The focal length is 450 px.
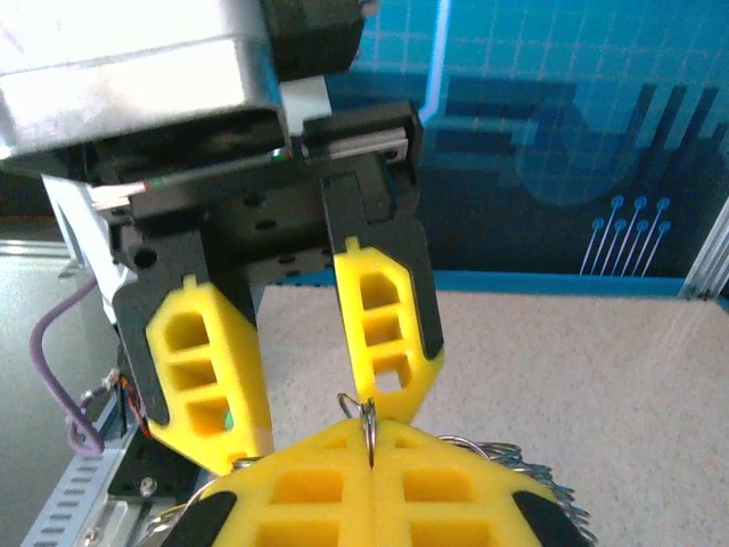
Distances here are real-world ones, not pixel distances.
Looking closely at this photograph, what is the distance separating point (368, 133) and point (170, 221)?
0.204 feet

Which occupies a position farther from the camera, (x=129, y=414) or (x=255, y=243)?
(x=129, y=414)

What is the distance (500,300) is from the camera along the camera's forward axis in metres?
0.671

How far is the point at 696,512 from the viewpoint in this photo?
0.405 metres

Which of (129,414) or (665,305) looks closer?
(129,414)

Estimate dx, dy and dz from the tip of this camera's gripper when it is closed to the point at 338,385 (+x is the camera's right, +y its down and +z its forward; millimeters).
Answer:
(-33, 89, 418)

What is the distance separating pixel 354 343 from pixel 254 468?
5.3 cm

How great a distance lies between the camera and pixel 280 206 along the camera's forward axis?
130 millimetres

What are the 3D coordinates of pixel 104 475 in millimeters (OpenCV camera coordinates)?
(-239, 180, 403)

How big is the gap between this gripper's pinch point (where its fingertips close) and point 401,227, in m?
0.057

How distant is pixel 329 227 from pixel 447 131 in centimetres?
55.8

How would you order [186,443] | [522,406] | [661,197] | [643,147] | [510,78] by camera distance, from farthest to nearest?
[661,197], [643,147], [510,78], [522,406], [186,443]

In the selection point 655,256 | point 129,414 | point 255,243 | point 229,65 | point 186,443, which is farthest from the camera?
point 655,256

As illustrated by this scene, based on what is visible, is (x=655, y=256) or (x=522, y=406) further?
(x=655, y=256)

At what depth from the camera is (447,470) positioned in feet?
0.233

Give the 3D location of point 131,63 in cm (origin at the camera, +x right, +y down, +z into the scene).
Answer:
(-3.3, -3.0, 6.3)

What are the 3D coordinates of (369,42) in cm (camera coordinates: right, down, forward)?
(0.4, -30.1, 56.7)

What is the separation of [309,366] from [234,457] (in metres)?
0.422

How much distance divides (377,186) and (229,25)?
66 millimetres

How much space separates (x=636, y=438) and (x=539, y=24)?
19.82 inches

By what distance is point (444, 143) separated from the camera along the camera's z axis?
0.638 metres

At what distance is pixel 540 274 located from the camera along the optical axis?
0.761 m

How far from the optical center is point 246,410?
11.9 cm

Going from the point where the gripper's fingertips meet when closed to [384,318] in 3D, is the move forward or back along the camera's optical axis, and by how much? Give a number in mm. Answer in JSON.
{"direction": "forward", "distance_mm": 29}

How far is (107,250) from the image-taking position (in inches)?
14.03

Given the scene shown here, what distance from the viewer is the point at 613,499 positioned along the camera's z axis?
410 millimetres

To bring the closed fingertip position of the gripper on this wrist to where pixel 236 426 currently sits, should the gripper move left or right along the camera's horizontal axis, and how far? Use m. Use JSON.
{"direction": "left", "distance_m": 0.036}
